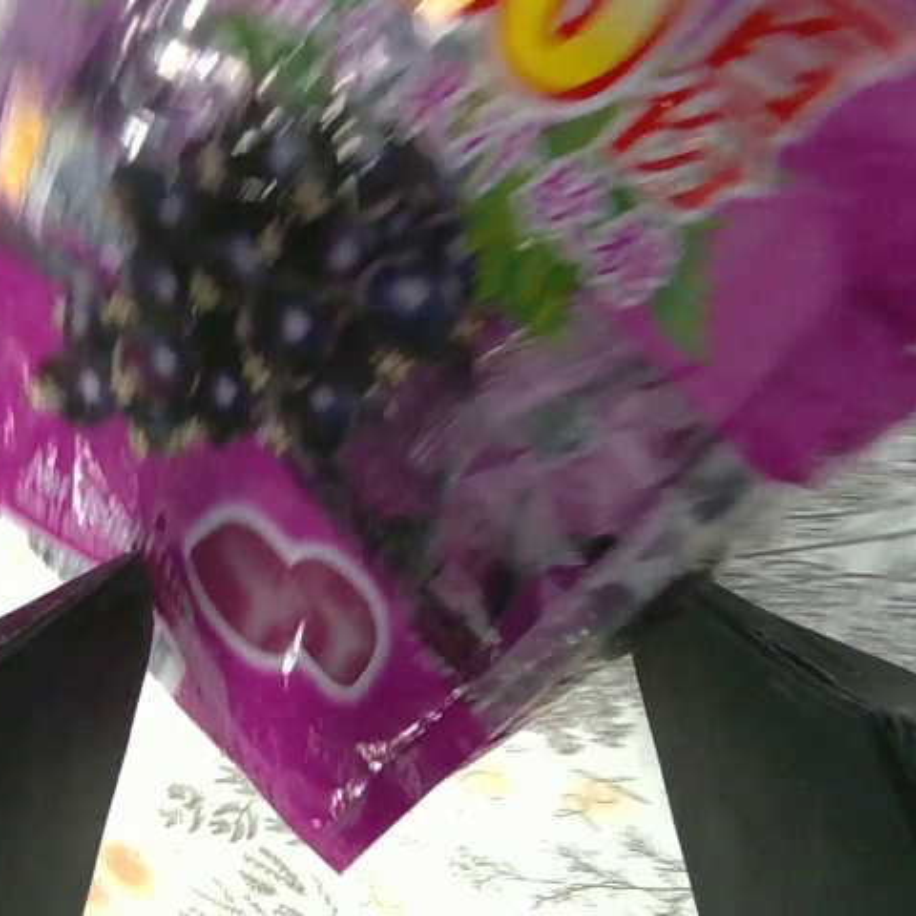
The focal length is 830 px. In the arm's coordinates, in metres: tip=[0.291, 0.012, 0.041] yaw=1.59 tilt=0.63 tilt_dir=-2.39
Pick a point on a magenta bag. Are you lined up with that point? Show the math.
Magenta bag: pixel (403, 304)
Where the gripper would land if lowered vertically: (387, 568)
Error right in the picture ≈ 0.014 m
Error up in the picture ≈ 0.054 m
Picture right, in the arm's axes = (cos(yaw), sin(yaw)) = (cos(1.59), sin(1.59)) = (-0.019, 1.000)
Picture up, in the arm's axes = (-sin(yaw), cos(yaw)) = (-1.000, -0.019)
Move = error right * picture right + error up * picture up = 0.014 * (-0.019, 1.000) + 0.054 * (-1.000, -0.019) = (-0.054, 0.013) m
Goal = tip + move = (0.291, 0.012) + (-0.054, 0.013) = (0.237, 0.025) m
Distance to move = sqrt((-0.054)^2 + 0.013^2) = 0.056 m
Lined up (within 0.02 m)? 0.056 >= 0.02, so no
